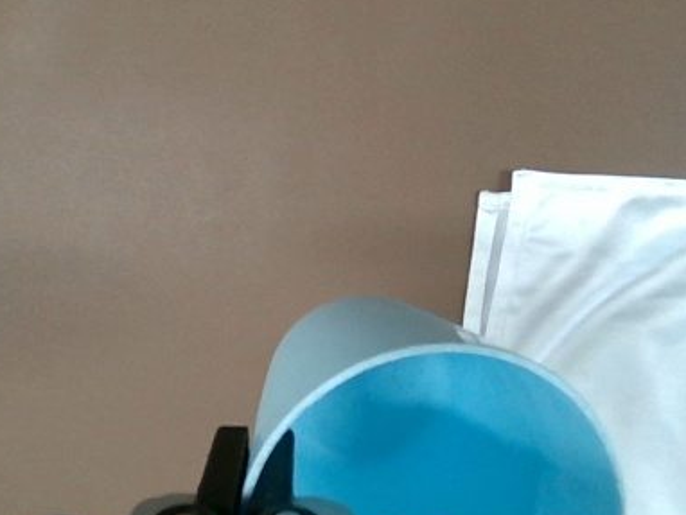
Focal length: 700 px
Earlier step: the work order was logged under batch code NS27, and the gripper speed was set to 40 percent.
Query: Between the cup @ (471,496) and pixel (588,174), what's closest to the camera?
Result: The cup @ (471,496) is closer.
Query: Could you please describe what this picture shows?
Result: A close-up view shows a light blue, cup-like container at the bottom with a black gripper part at its rim, beside folded white fabric on a plain brown surface.
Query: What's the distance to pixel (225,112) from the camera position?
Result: It's roughly 431 mm from the lens.
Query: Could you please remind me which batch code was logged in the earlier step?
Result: The batch code logged was NS27.
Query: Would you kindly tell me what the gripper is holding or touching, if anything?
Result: A light blue cup-like container
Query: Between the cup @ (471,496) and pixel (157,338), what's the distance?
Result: Around 286 mm.
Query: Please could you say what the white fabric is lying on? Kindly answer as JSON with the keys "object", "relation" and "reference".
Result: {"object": "white fabric", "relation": "on", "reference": "brown surface"}
